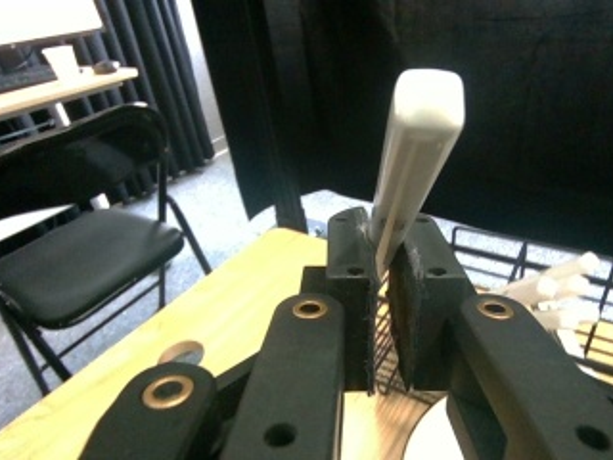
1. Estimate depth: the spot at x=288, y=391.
Approx. 6 cm.
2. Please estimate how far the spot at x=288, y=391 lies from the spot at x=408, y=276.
Approx. 4 cm.
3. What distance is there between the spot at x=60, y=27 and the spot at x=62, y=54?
Approx. 40 cm.
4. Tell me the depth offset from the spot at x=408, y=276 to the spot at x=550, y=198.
Approx. 102 cm.
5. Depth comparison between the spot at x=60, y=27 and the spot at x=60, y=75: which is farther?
The spot at x=60, y=27.
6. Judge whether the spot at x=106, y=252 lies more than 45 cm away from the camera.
Yes.
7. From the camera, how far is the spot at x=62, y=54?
Approx. 129 cm.
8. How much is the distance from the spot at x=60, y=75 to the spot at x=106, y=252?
Approx. 66 cm.
